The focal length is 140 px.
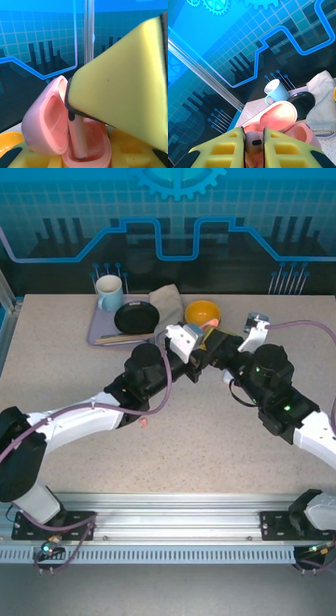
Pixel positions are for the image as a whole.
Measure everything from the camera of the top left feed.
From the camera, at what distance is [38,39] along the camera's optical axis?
52.3cm

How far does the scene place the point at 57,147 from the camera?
5.1cm

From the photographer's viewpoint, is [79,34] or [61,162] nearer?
[61,162]

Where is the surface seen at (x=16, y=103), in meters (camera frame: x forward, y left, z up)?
(0.524, 0.258, -0.075)

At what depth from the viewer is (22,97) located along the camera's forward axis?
0.535 m

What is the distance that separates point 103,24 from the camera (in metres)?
0.646

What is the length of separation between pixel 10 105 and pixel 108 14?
0.561m

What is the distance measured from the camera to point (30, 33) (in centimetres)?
49.3

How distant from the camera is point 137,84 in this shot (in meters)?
0.034

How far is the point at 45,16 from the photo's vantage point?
1.701ft

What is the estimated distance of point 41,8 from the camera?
499mm

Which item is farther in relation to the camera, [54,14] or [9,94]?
[54,14]

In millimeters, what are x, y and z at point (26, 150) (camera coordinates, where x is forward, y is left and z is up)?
(61, 26, -30)

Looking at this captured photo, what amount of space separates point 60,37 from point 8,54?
228 millimetres

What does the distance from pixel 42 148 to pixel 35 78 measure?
543 millimetres

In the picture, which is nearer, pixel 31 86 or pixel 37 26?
pixel 37 26

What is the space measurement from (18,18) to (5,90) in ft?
0.817

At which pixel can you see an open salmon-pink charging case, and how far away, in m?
(89, 148), 0.061 m
